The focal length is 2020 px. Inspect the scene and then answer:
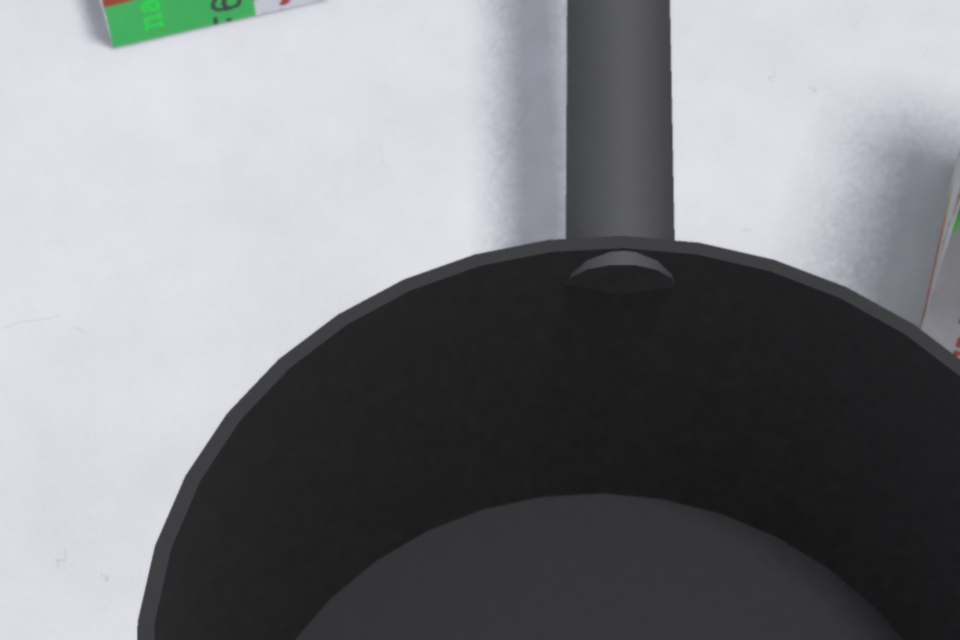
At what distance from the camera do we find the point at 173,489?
0.472 meters

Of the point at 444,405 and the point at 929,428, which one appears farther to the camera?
the point at 444,405

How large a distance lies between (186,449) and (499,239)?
9.7 centimetres

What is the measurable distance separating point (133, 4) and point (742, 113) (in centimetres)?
16.5

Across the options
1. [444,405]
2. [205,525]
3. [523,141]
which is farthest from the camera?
[523,141]

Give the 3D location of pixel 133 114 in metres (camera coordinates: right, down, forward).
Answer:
(-0.092, -0.055, 0.537)

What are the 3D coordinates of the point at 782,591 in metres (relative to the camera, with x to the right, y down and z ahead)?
(0.068, 0.061, 0.452)

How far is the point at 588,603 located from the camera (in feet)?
1.477

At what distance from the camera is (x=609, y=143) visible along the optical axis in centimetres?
40.4

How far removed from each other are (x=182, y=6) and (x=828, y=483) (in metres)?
0.226

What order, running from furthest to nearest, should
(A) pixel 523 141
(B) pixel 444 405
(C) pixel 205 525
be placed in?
(A) pixel 523 141
(B) pixel 444 405
(C) pixel 205 525

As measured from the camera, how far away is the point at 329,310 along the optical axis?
1.643 ft

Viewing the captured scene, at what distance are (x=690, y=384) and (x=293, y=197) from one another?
140 mm

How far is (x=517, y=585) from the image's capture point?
1.486 ft

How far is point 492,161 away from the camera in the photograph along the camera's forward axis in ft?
1.732

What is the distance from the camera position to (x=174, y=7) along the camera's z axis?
54.5 centimetres

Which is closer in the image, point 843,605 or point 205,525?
point 205,525

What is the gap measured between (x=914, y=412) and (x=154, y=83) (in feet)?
0.795

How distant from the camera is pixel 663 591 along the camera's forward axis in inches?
17.79

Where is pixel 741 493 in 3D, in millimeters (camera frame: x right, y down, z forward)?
(59, 39, 453)

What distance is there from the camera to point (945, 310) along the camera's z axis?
1.565 ft

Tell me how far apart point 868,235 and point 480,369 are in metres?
0.141
